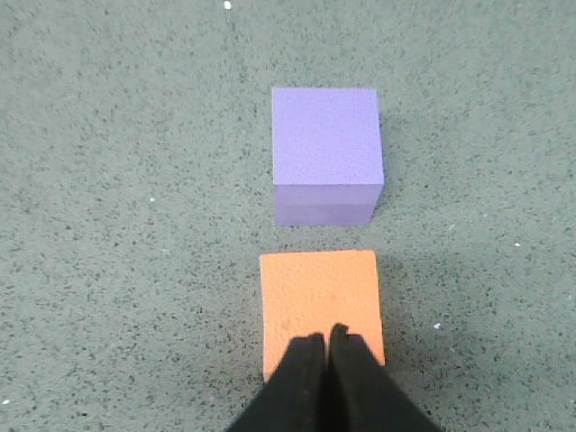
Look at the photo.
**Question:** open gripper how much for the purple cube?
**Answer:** 5.9 centimetres

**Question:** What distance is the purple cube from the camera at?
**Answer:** 30.7 centimetres

